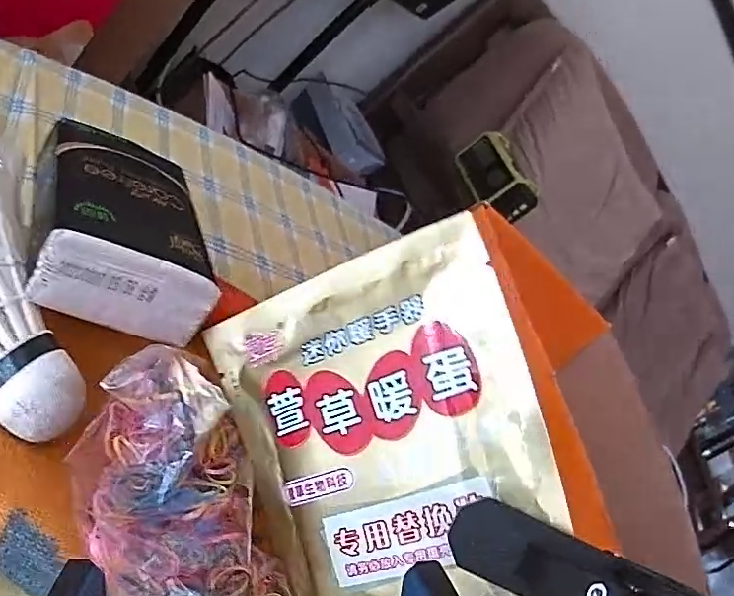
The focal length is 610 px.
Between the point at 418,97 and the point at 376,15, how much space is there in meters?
0.18

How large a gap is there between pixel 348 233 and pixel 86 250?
29.6 cm

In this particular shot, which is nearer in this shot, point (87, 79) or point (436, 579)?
point (436, 579)

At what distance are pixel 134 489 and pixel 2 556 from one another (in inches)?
1.53

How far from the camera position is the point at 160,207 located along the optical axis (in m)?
0.17

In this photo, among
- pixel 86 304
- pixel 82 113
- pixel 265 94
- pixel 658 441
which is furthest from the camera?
pixel 265 94

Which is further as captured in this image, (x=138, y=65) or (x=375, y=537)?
(x=138, y=65)

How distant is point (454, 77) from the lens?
113.5 centimetres

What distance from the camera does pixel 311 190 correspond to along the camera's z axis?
0.42m

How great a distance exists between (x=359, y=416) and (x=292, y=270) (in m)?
0.19

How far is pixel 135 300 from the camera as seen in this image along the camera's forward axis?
0.16 m

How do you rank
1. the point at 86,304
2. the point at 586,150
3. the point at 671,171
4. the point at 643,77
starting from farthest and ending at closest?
the point at 671,171
the point at 643,77
the point at 586,150
the point at 86,304

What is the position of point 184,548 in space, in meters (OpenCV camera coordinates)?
(-0.044, 0.061, 0.135)

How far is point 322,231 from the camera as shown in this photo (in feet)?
1.31

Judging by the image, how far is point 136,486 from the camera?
13.7 centimetres

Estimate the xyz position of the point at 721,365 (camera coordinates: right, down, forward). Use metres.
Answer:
(1.303, 0.174, 1.947)

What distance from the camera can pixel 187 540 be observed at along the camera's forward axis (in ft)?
0.45

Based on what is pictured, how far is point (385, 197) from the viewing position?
37.68 inches

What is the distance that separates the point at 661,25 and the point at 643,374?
0.96 meters

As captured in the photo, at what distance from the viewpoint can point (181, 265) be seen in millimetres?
159

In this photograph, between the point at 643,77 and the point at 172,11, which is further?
the point at 643,77

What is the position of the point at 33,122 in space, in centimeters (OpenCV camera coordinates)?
(-14.9, -8.9, 24.6)

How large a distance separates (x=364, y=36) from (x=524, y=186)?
458 mm
